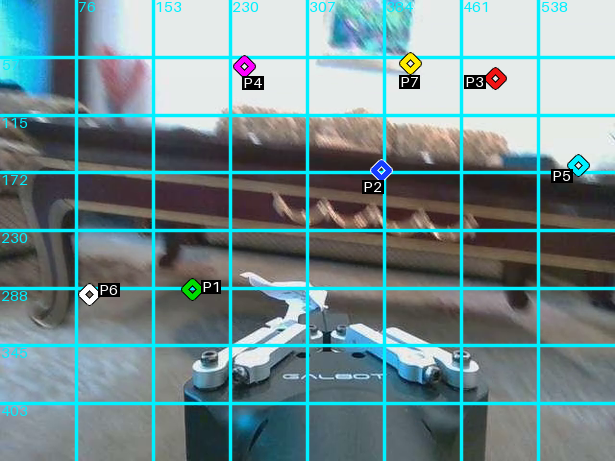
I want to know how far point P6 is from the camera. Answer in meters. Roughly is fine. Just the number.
1.2
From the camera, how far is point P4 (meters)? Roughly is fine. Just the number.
2.9
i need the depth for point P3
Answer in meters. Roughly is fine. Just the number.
2.8
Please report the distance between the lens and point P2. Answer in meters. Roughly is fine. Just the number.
0.8
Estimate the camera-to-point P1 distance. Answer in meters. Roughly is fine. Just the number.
1.4
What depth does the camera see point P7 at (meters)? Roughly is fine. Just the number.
2.8
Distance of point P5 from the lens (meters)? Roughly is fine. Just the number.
2.7
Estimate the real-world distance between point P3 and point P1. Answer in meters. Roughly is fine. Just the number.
2.7
